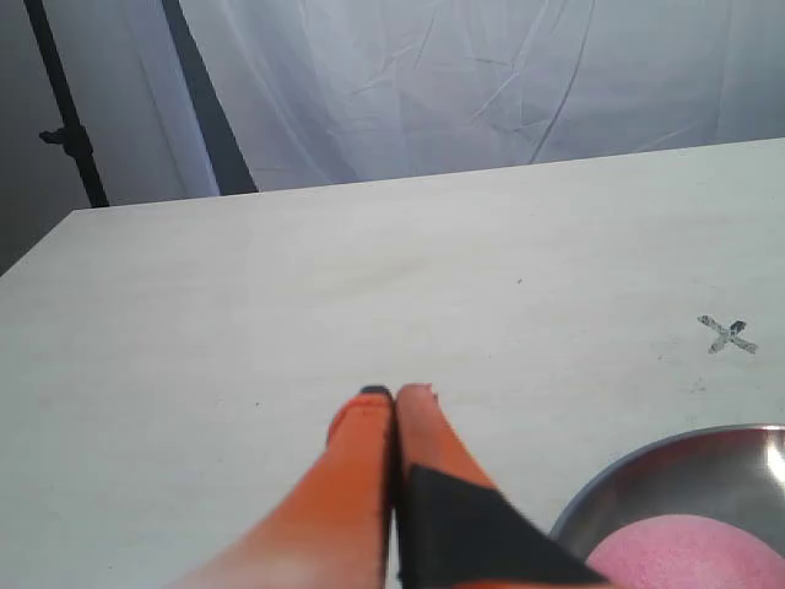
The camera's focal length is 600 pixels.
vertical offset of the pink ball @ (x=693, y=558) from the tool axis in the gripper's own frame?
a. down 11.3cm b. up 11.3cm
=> a
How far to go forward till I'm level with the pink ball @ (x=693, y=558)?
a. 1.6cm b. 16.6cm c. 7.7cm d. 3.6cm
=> c
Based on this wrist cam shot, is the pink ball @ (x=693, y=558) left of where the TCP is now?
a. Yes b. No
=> b
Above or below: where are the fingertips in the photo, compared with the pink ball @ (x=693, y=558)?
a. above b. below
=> a
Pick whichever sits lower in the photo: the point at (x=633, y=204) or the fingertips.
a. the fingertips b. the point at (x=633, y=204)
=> a
